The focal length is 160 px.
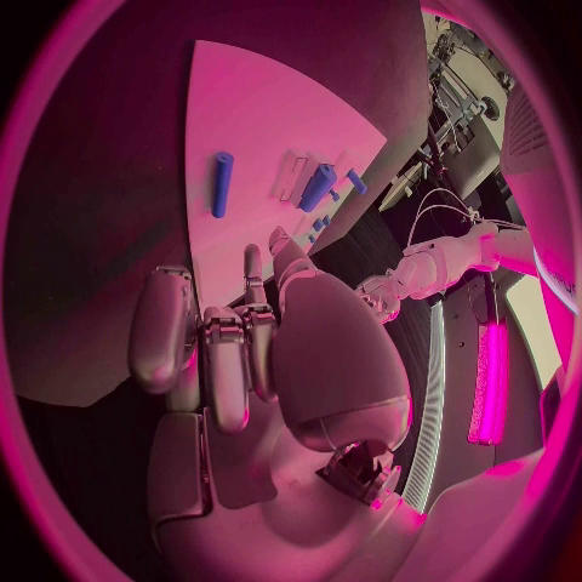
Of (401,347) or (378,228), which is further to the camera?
(378,228)

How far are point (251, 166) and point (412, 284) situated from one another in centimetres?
35.5

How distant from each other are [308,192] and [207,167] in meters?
0.13

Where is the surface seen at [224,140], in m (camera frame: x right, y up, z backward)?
(-0.047, 0.093, -0.100)

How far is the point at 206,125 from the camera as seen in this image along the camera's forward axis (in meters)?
0.08

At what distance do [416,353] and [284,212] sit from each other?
245.6 cm

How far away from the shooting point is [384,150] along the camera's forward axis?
30.6cm

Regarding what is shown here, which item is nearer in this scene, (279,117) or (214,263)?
(279,117)

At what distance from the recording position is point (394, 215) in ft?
6.51

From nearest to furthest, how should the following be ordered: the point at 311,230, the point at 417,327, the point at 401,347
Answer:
the point at 311,230, the point at 401,347, the point at 417,327

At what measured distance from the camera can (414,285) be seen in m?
0.29

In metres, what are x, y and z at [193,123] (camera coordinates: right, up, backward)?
(-0.061, 0.088, -0.074)

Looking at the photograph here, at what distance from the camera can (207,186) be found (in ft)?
0.40

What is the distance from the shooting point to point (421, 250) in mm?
304

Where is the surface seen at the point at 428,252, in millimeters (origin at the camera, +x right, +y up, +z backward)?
(331, 70, -289)

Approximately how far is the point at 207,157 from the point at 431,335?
11.340 feet

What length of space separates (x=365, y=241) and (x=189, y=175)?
197.9 cm

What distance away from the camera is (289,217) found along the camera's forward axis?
0.27 meters

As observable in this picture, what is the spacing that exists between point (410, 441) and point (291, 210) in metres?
2.29

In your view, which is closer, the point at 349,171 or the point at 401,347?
the point at 349,171

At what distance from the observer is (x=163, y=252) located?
0.14 m

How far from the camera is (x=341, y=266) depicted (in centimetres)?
139.7

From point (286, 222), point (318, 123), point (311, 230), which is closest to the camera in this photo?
point (318, 123)
